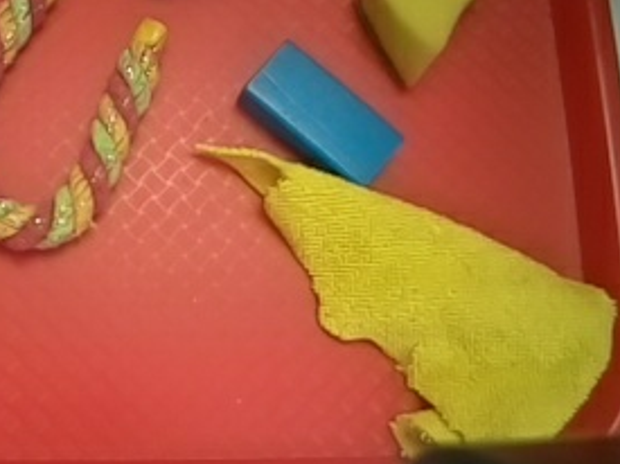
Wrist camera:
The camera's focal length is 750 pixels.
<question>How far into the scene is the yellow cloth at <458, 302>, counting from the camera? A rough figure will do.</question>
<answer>Depth: 0.30 meters.</answer>
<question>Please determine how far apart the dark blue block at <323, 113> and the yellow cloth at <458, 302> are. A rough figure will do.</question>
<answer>0.09 meters</answer>
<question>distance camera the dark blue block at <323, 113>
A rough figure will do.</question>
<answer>I'd say 0.29 meters.</answer>
